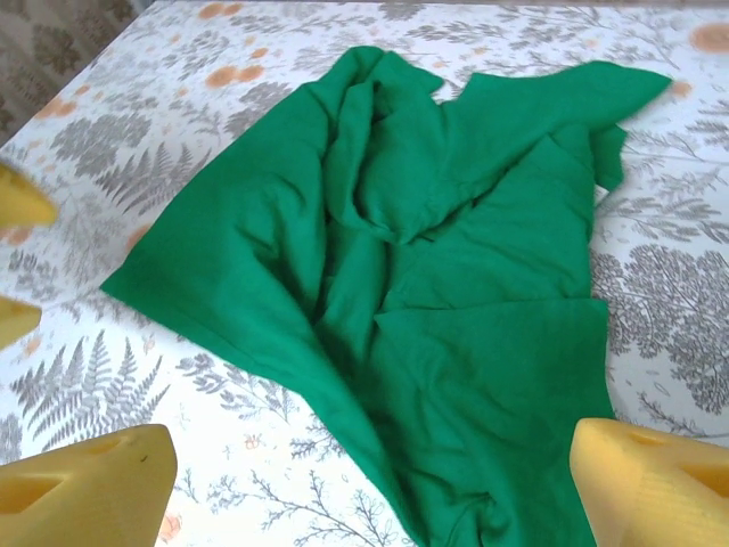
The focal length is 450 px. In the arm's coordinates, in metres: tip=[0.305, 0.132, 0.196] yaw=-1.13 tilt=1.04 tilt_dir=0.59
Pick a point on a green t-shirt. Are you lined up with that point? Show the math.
Green t-shirt: pixel (378, 253)
Spot straight below the gripper: (454, 516)
Error right in the picture ≈ -0.032 m
Error up in the picture ≈ 0.167 m
Picture right, in the arm's axes = (cos(yaw), sin(yaw)) = (cos(-1.13), sin(-1.13)) = (0.427, -0.904)
Picture up, in the arm's axes = (-sin(yaw), cos(yaw)) = (0.904, 0.427)
Move = error right * picture right + error up * picture up = -0.032 * (0.427, -0.904) + 0.167 * (0.904, 0.427) = (0.137, 0.100) m
Target = tip + move = (0.305, 0.132) + (0.137, 0.100) = (0.442, 0.232) m
Distance to move = sqrt(0.137^2 + 0.100^2) = 0.170 m
Lined up (within 0.02 m)? 0.170 >= 0.02, so no
